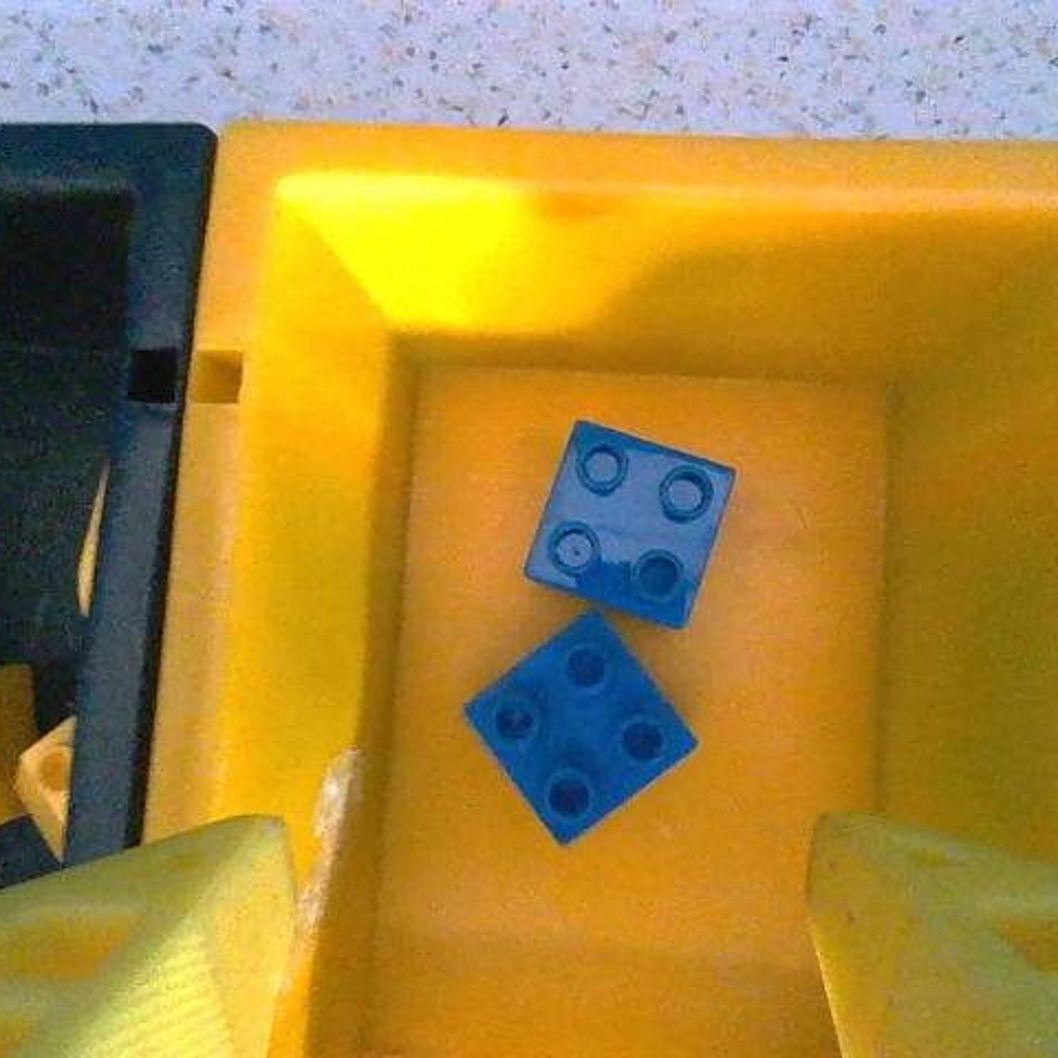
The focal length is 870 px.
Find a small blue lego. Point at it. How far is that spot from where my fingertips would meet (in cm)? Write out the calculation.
Where the fingertips would meet: pixel (549, 858), depth: about 9.3 cm
Small blue lego: pixel (633, 512), depth: about 15.9 cm
Forward = object depth - fingertip depth = 15.9 - 9.3 = 6.6 cm
Right of the fingertips: about 1.6 cm
Down from the fingertips: about -3.9 cm
Distance = sqrt(forward^2 + right^2 + down^2) = sqrt(6.6^2 + 1.6^2 + (-3.9)^2) = 7.8 cm
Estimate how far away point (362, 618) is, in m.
0.151
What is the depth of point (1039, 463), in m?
0.112
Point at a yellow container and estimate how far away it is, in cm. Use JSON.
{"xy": [918, 336], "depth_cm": 14.0}
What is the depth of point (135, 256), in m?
0.113
